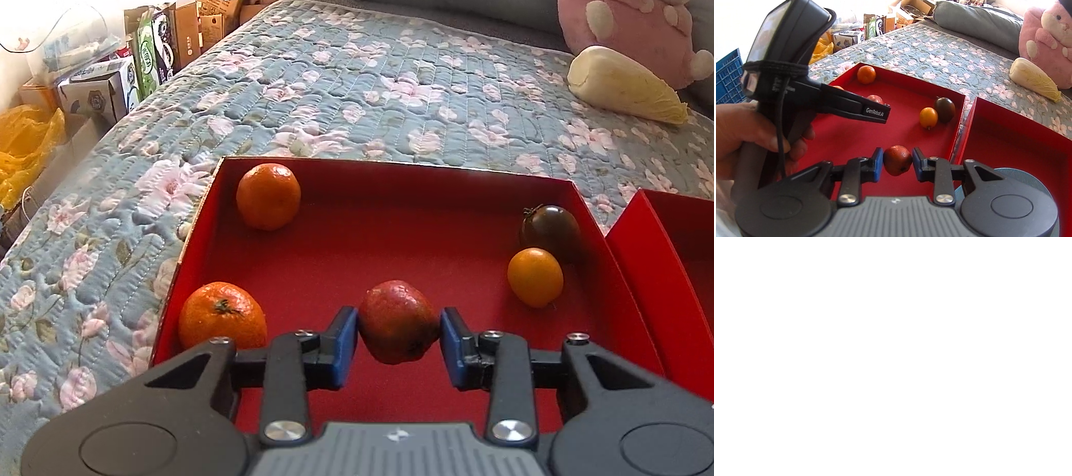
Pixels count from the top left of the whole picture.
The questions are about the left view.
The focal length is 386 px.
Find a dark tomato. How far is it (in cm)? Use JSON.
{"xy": [549, 225], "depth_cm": 21.7}
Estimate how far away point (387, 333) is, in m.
0.133
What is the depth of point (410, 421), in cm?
15.9
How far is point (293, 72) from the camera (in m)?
0.373
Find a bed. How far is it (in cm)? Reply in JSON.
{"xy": [348, 73], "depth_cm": 38.5}
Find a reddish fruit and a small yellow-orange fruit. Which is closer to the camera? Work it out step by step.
Reddish fruit: at (398, 321), depth: about 13.3 cm
Small yellow-orange fruit: at (534, 277), depth: about 20.1 cm
Depths: 13.3 < 20.1
Closer to the camera: reddish fruit
